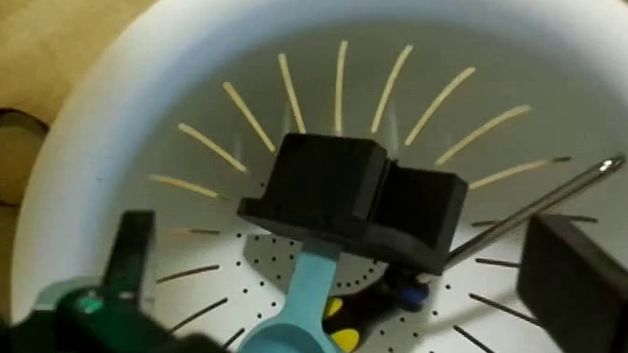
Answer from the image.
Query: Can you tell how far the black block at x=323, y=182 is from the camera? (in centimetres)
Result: The camera sees the black block at x=323, y=182 at a depth of 23.1 cm.
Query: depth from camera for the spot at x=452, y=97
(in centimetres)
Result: The spot at x=452, y=97 has a depth from the camera of 28.6 cm.
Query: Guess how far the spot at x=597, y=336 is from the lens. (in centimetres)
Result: The depth of the spot at x=597, y=336 is 14.0 cm.
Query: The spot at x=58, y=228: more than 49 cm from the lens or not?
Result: no
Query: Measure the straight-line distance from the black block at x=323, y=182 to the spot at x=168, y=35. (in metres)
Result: Taking depth into account, the black block at x=323, y=182 and the spot at x=168, y=35 are 0.078 m apart.
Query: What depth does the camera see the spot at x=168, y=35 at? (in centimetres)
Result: The spot at x=168, y=35 has a depth from the camera of 24.4 cm.
